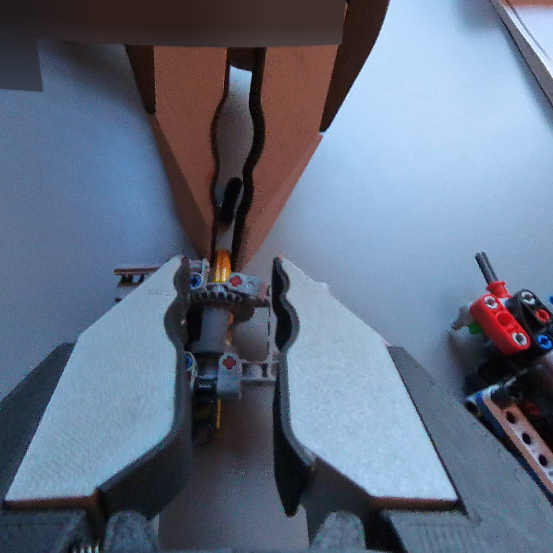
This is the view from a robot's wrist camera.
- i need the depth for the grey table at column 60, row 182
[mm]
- 199 millimetres
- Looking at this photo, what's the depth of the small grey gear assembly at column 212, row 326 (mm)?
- 147 millimetres
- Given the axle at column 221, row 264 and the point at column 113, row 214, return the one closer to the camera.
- the axle at column 221, row 264
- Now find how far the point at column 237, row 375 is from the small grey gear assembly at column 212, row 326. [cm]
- 2.1 centimetres
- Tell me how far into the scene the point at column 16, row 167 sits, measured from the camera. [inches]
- 7.9 inches
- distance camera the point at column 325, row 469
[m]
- 0.067 metres
